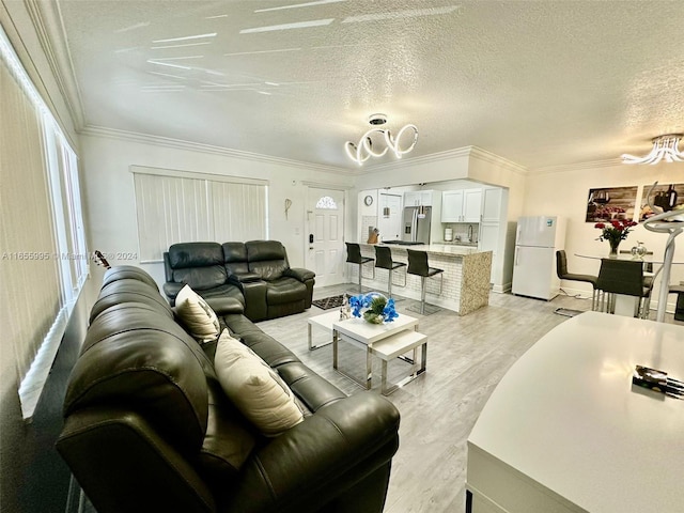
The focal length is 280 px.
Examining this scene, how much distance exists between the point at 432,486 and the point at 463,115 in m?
3.09

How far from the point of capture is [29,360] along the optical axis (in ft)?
3.75

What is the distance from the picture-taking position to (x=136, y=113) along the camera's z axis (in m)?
2.93

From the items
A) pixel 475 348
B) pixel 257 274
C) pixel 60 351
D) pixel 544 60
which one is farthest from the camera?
pixel 257 274

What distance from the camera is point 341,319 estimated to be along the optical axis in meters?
2.67

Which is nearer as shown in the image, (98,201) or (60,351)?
(60,351)

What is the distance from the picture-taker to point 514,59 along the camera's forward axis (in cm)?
188

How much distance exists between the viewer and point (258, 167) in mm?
4730

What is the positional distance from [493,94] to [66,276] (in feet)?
12.1

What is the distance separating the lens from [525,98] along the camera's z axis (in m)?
2.48

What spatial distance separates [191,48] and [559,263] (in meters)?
5.16

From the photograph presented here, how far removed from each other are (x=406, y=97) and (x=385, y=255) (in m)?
2.61

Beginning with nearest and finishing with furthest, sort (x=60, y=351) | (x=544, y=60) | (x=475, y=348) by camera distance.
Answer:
(x=60, y=351), (x=544, y=60), (x=475, y=348)

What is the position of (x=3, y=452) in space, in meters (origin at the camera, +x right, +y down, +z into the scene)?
(-0.91, 0.53, 0.76)

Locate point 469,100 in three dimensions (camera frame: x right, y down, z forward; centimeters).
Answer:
(115, -140, 254)

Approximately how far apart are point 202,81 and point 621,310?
555 centimetres

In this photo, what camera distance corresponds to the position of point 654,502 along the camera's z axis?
55 centimetres

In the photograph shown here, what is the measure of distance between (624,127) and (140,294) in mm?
4785

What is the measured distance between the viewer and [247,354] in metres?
1.18

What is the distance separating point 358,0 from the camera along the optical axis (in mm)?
1400

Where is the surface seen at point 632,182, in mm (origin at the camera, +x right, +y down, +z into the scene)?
(4743, -1214, 4613)

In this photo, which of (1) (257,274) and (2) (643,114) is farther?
(1) (257,274)

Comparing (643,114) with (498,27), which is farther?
(643,114)
